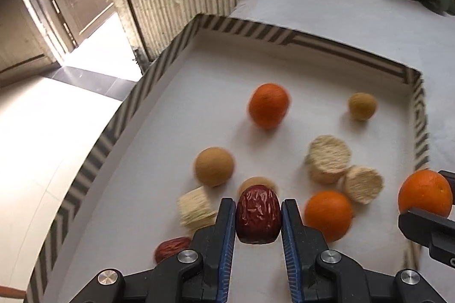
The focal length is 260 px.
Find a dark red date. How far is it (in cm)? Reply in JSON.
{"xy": [258, 212], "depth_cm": 11.1}
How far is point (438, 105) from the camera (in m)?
0.227
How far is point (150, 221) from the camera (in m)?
0.169
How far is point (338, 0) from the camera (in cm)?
31.7
